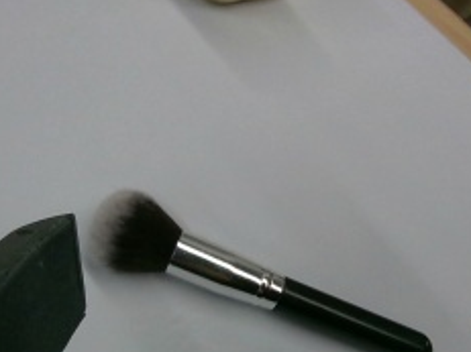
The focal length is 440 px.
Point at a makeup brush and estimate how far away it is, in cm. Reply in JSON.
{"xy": [143, 243], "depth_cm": 18.6}
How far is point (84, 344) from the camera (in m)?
0.173
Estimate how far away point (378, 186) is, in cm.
26.8
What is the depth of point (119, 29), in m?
0.276
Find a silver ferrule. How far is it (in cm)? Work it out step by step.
Location: (202, 263)
Endpoints: (174, 251), (278, 297)
Size in pixels = √((278 - 174)² + (297 - 251)²) = 114 px
Physical size ≈ 5.0 cm
Depth = focal length · physical size / size in pixels = 440 · 5.0 / 114 = 19.3 cm
